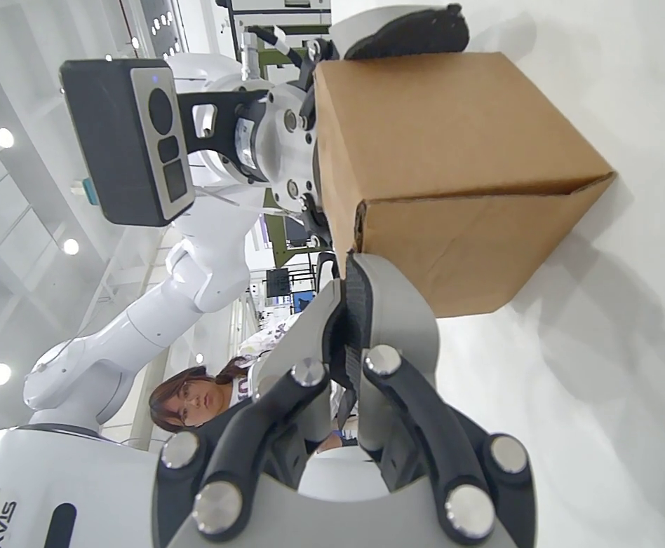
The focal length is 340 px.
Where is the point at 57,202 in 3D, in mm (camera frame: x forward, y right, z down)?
(4518, -3572, -932)

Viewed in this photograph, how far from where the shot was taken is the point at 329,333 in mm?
103

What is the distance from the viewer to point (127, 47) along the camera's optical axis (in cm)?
540.1

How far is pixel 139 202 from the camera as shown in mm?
152

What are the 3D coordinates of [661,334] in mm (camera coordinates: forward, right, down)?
(84, 95, 18)

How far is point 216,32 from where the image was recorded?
5038mm

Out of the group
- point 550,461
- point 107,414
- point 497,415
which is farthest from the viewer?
point 107,414

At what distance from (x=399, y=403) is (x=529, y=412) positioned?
120mm

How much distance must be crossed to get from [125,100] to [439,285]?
0.461 feet

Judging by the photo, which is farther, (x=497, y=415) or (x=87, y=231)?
(x=87, y=231)

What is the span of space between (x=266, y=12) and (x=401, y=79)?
1508mm

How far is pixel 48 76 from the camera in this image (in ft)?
14.02

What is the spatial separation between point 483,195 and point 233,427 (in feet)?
0.29

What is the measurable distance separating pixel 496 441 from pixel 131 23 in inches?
286.57

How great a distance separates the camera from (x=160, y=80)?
145 mm

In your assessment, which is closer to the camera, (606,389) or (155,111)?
(606,389)

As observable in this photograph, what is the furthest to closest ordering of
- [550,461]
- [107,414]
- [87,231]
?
[87,231] → [107,414] → [550,461]

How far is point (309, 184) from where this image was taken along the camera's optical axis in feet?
0.65

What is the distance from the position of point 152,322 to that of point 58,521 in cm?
27.4

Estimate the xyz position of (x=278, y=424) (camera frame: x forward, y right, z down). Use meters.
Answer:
(0.077, -0.012, 0.033)

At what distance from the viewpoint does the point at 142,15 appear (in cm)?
516.1

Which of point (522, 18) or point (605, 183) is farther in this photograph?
point (522, 18)

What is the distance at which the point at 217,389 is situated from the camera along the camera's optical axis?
1.11m
